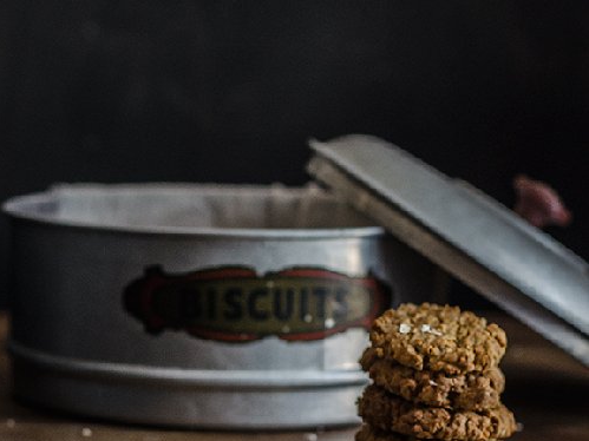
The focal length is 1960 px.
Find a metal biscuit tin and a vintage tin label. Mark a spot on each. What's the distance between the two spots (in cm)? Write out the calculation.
Metal biscuit tin: pixel (198, 304), depth: about 92.1 cm
Vintage tin label: pixel (254, 303), depth: about 91.8 cm
Difference across the image: about 2.6 cm
Depth difference = 92.1 - 91.8 = 0.3 cm
Straight-line distance = sqrt(difference across the image^2 + depth difference^2) = sqrt(2.6^2 + 0.3^2) = 2.6 cm
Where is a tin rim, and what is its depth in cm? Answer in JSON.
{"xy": [47, 216], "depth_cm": 103.4}
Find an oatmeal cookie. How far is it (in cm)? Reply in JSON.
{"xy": [432, 419], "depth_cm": 79.4}
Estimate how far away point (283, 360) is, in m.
0.927
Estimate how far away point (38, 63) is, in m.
1.287
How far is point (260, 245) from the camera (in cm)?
91.2
